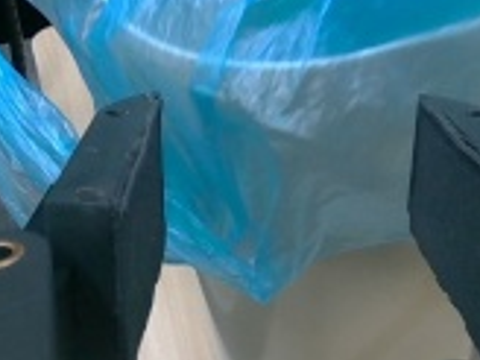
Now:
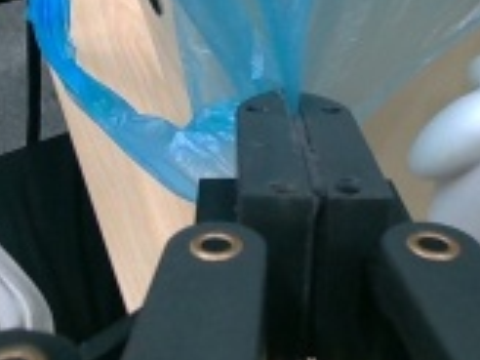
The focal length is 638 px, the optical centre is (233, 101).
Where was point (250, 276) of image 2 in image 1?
on the gripper
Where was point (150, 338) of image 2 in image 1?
on the gripper
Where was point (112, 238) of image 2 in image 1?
out of view
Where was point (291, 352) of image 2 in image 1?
on the gripper
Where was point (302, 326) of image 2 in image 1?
on the gripper
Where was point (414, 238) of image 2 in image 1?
on the gripper
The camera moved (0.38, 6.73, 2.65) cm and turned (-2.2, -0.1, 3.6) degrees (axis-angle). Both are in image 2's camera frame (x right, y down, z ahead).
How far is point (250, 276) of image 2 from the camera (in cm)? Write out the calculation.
Match in image 1: it moves with the camera, so can't triangulate
Estimated depth ≈ 6.7 cm
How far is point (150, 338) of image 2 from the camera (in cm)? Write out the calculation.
Match in image 1: it moves with the camera, so can't triangulate
Estimated depth ≈ 5.9 cm
